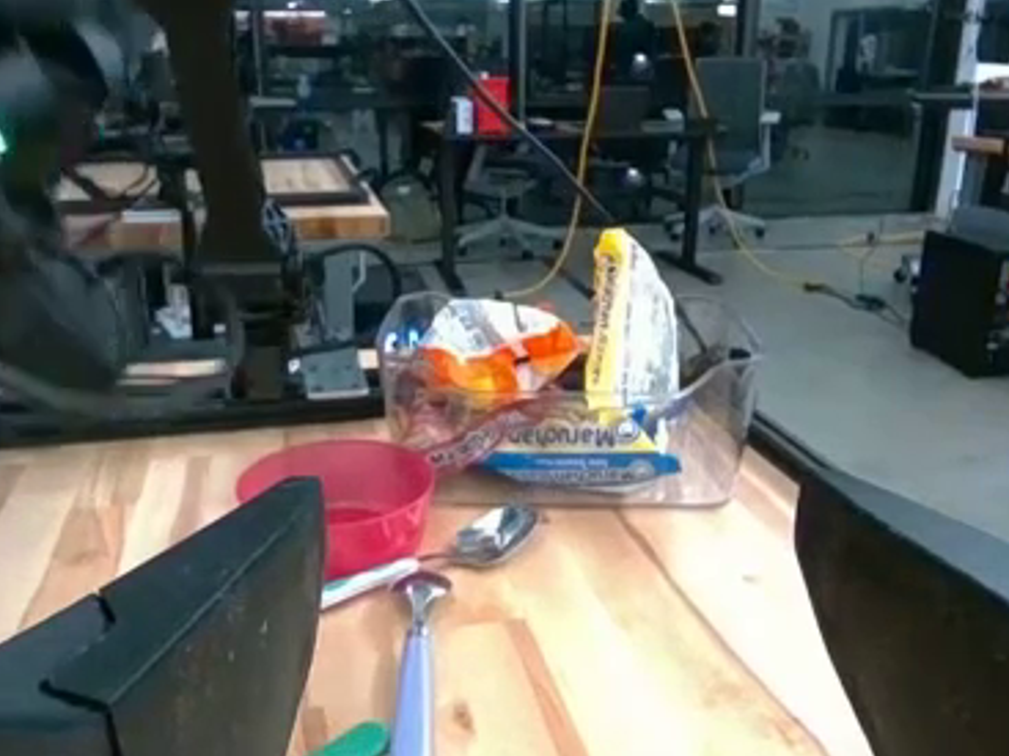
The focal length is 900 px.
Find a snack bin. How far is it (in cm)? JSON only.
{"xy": [520, 449], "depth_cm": 60.6}
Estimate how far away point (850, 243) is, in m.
5.025
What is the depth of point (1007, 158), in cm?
307.4
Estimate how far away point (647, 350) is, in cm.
62.6
